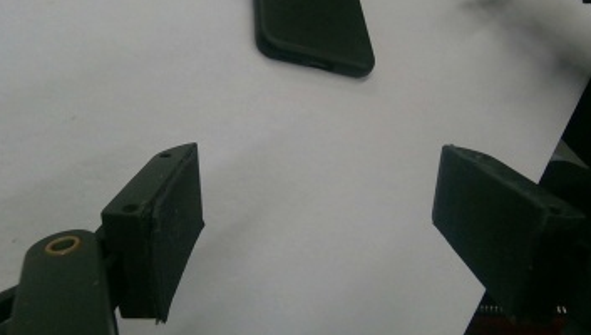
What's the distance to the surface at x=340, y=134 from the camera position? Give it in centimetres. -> 20.4 centimetres
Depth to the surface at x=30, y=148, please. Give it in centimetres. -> 13.6 centimetres
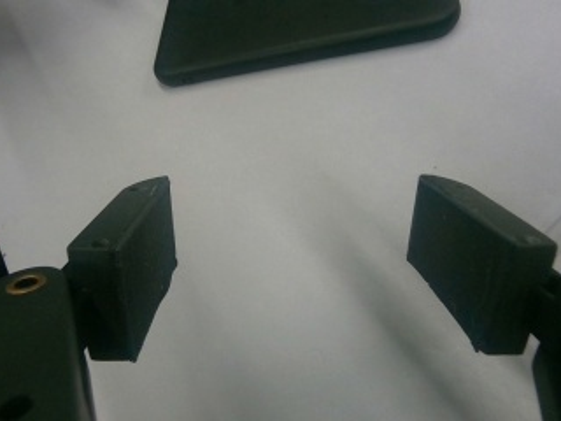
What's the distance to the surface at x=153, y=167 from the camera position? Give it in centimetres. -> 19.9 centimetres
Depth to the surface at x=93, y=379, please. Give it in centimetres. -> 15.9 centimetres
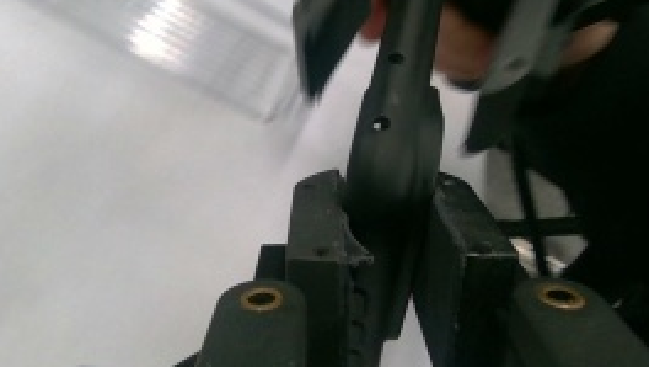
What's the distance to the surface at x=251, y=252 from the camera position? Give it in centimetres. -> 28.5 centimetres
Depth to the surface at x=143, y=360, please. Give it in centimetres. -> 22.4 centimetres
